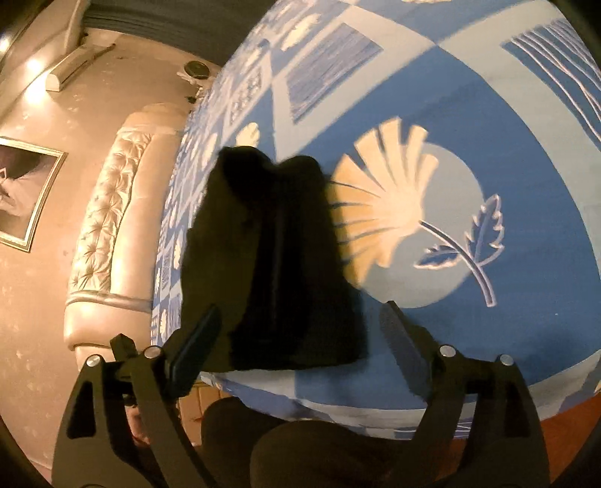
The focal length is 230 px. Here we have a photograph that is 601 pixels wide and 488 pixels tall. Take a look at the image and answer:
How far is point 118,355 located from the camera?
0.262 metres

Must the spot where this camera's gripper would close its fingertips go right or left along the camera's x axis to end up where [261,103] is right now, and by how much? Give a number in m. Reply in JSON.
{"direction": "left", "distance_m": 0.077}

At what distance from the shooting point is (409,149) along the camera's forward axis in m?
0.141

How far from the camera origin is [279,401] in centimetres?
19.3

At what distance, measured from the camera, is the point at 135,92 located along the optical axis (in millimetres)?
1525

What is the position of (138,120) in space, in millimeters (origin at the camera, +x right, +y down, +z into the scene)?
(-1296, -970, 1304)

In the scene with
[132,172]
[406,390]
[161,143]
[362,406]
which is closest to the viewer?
[406,390]

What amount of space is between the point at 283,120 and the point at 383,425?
1.182ft

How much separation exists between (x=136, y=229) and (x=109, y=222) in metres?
0.211

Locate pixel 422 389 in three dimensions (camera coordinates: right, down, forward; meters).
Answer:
(0.042, 0.052, 0.061)

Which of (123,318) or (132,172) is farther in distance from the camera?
(132,172)

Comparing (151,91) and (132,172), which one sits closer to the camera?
(132,172)

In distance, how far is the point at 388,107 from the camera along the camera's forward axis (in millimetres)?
159

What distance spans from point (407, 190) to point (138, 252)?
132.9cm

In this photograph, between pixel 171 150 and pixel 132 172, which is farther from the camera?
pixel 171 150

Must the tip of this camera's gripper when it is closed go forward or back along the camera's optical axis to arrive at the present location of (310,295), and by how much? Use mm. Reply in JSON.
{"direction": "forward", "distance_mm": 28}

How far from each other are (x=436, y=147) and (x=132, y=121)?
2.077 metres

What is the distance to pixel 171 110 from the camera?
58.51 inches

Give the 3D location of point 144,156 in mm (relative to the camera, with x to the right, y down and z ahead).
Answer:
(-1101, -599, 1262)

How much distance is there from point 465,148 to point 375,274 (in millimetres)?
104

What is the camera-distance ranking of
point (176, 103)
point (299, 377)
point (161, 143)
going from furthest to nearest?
point (176, 103) → point (161, 143) → point (299, 377)

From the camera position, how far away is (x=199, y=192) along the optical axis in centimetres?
60.5

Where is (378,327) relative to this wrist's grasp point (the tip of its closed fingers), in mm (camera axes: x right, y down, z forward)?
(49, 19, 8)

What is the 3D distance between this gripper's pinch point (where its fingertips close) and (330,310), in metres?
0.030

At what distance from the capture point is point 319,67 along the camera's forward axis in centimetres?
25.4

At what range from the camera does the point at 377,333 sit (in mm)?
137

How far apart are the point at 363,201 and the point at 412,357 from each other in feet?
0.397
